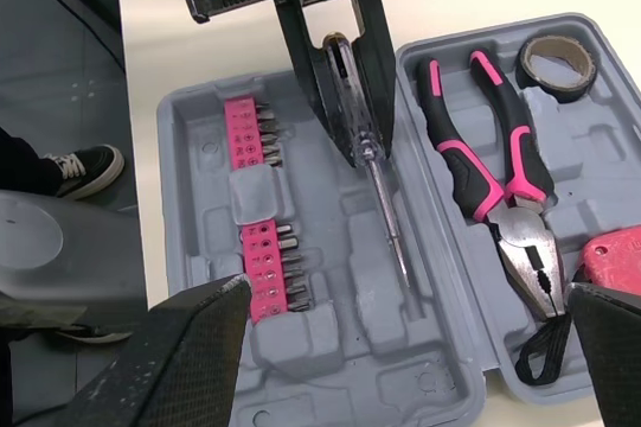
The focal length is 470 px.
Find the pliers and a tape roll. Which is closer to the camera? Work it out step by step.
Pliers: at (511, 210), depth ≈ 21.5 cm
Tape roll: at (556, 64), depth ≈ 25.6 cm
Comparison: 21.5 < 25.6
Answer: pliers
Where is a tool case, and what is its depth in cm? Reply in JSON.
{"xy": [347, 378], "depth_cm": 19.5}
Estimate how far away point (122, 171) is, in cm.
113.6
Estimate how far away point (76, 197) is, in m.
1.081
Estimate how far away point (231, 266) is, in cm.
21.1
